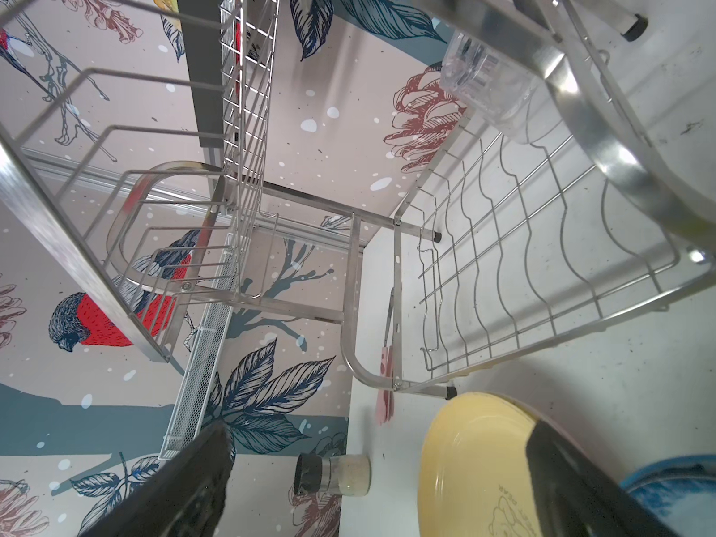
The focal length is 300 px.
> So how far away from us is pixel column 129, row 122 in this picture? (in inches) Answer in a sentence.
The depth of pixel column 129, row 122 is 25.6 inches.
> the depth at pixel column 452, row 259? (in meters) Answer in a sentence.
From where the picture was taken, pixel column 452, row 259 is about 0.438 meters away.
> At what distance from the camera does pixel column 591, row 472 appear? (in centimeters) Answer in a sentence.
In this image, the depth of pixel column 591, row 472 is roughly 6.7 centimeters.
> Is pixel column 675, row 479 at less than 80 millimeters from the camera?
No.
